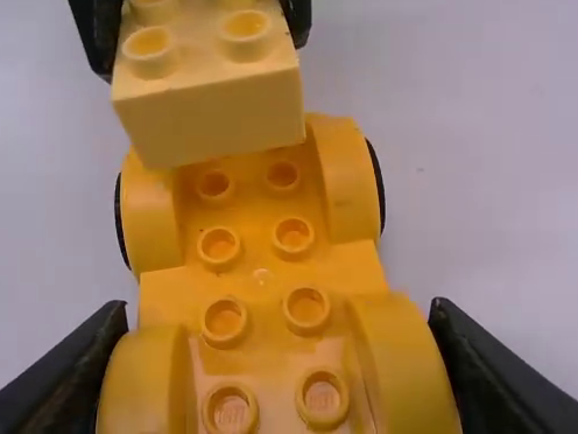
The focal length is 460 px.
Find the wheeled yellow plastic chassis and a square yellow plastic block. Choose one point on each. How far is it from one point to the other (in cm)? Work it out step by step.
Wheeled yellow plastic chassis: pixel (259, 264), depth ≈ 9.5 cm
Square yellow plastic block: pixel (216, 112), depth ≈ 8.2 cm
Difference in the image plane ≈ 3.1 cm
Depth difference = 9.5 - 8.2 = 1.3 cm
Distance = √(difference in the image plane² + depth difference²) = √(3.1² + 1.3²) = 3.4 cm
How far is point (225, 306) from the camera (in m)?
0.087
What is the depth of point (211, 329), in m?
0.086
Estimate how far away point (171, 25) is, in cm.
8.9
